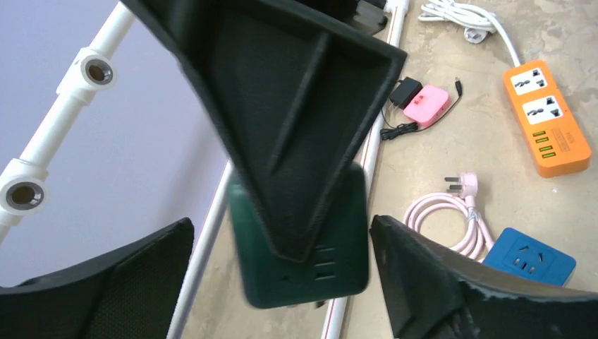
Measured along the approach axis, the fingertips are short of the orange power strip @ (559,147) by 17.3 cm.
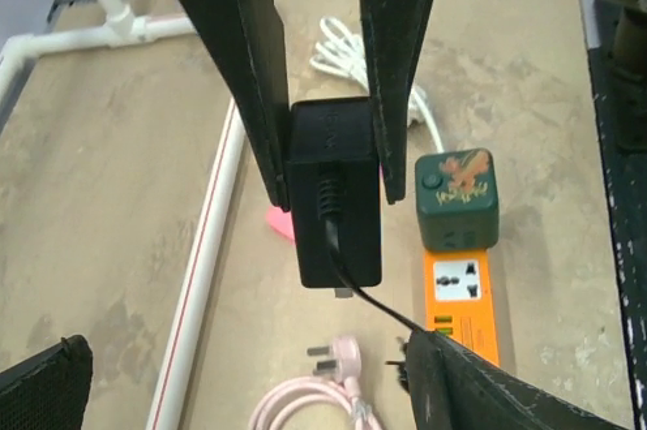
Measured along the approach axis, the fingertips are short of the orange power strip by 19.6 cm.
